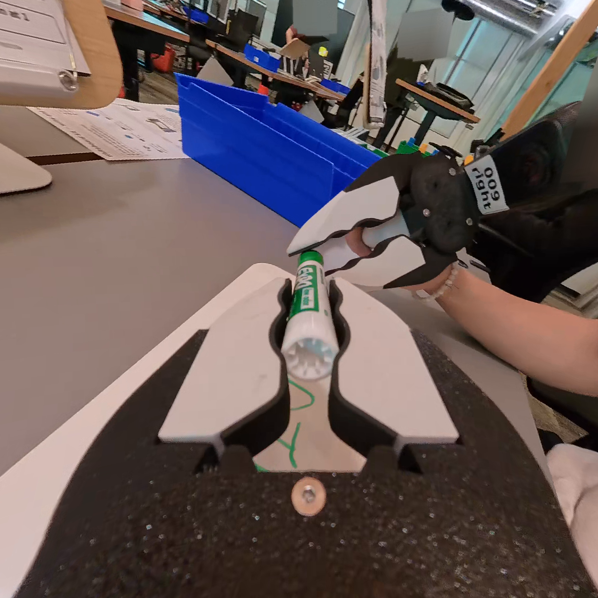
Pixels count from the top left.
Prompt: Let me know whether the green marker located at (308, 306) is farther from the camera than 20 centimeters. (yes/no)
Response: No.

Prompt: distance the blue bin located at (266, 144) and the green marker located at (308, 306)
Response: approx 34.7 centimeters

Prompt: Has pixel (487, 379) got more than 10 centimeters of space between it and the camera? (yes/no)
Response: Yes.

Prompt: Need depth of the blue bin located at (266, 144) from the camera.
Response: Approximately 37.7 centimeters.

